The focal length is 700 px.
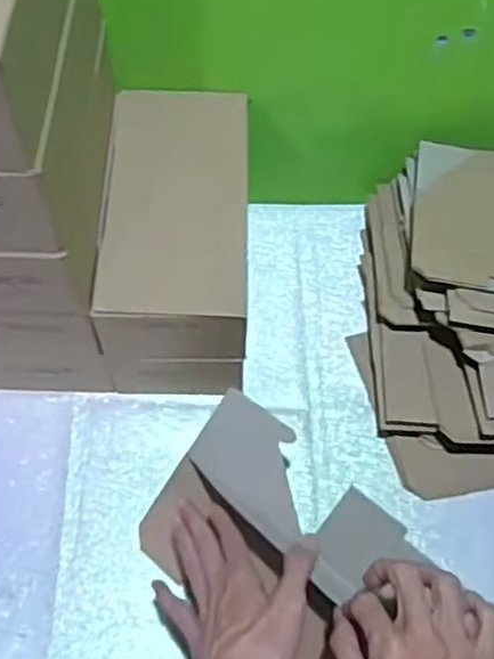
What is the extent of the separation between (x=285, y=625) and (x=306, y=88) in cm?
53.1

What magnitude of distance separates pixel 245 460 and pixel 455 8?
469mm

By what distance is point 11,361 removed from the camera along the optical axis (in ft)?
2.335

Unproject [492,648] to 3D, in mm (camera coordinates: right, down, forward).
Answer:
(157, 205, 503)

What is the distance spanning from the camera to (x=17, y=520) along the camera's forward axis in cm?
74.8

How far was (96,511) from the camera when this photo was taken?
2.444 ft

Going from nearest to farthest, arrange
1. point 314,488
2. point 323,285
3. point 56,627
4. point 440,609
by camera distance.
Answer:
point 440,609, point 56,627, point 314,488, point 323,285

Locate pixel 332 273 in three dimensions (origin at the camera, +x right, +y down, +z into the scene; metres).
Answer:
(0.104, -0.073, 0.883)

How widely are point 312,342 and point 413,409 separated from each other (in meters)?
0.141

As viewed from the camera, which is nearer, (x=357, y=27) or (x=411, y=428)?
(x=357, y=27)

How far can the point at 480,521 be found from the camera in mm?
760

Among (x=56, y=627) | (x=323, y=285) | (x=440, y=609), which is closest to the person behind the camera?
(x=440, y=609)

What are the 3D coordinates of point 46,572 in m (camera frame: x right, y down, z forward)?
(-0.204, 0.242, 0.720)

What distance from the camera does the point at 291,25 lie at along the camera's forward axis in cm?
68.9

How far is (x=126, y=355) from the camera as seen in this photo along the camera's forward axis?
2.353ft

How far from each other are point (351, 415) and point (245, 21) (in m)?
0.436

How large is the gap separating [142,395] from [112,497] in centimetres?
12.0

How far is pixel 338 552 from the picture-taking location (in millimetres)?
653

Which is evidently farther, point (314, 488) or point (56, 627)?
point (314, 488)

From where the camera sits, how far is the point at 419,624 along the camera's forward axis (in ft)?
1.641

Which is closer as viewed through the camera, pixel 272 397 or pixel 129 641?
pixel 129 641

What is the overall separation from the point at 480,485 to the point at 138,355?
14.73 inches

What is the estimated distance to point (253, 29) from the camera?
69.3 centimetres
